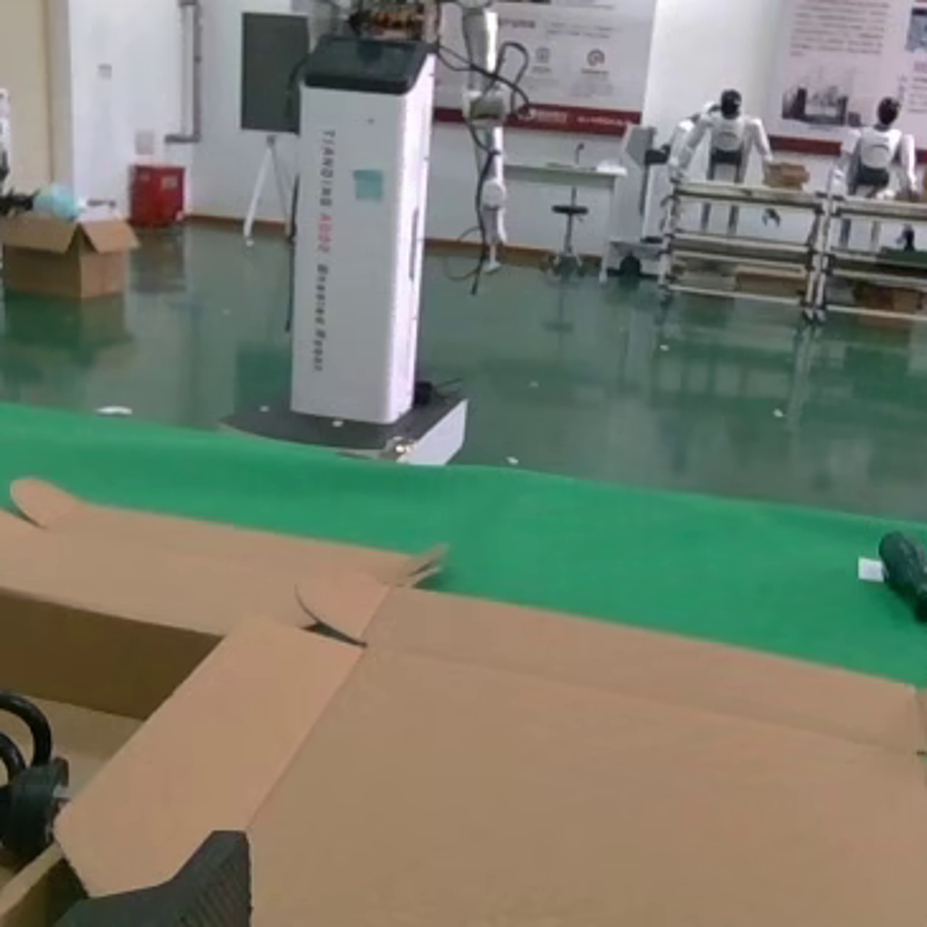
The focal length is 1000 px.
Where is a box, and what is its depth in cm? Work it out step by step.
Position in the image: (69, 260)
Opposite edges: (7, 253), (126, 260)
Span in pixels = sqrt((126 - 7)^2 + (260 - 253)^2) = 119 px
Real span ≈ 58.8 cm
Distance from the camera = focal length * real span / span in pixels = 1000 * 58.8 / 119 = 494.1 cm
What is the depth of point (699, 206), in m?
6.14
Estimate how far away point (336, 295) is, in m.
2.50
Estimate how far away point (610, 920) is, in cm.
32.6
